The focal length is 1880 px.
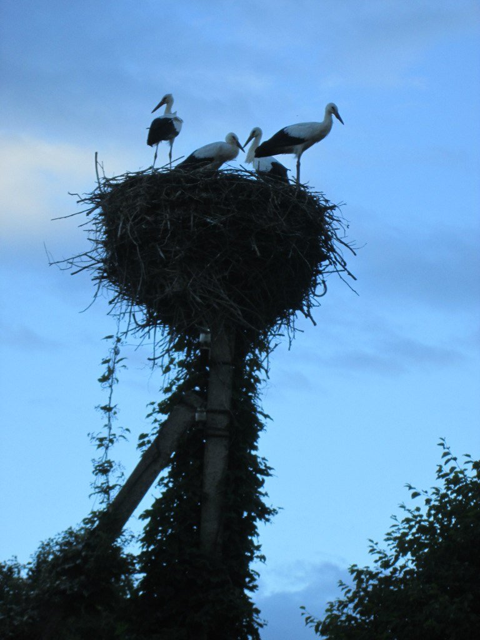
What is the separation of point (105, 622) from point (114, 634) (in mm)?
2514

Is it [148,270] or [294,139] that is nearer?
[148,270]

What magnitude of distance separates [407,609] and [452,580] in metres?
0.57

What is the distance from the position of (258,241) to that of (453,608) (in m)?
4.03

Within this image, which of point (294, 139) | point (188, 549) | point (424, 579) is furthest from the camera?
point (294, 139)

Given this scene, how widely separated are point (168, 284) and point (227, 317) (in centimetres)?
71

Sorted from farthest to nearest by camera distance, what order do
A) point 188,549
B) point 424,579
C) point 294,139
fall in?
point 294,139 > point 424,579 > point 188,549

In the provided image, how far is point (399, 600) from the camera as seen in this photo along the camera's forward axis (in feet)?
65.6

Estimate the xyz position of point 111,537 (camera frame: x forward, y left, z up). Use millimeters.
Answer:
(16312, 1113, -1888)

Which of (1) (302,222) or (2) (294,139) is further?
(2) (294,139)

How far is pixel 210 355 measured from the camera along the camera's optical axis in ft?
60.7

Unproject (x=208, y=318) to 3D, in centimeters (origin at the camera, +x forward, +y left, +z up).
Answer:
(1811, 30, 2)

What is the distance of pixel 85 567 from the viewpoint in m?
15.9

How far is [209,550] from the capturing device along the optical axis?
56.1 feet

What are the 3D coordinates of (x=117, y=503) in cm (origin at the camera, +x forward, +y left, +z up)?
(1683, 109, -164)

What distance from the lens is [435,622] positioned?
59.5 ft

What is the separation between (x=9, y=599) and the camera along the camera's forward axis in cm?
1592

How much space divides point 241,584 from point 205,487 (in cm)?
102

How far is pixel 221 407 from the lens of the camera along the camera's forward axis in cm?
1803

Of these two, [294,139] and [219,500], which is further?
[294,139]

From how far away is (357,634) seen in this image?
798 inches

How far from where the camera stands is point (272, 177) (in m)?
20.1

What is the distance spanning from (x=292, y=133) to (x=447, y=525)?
612 cm
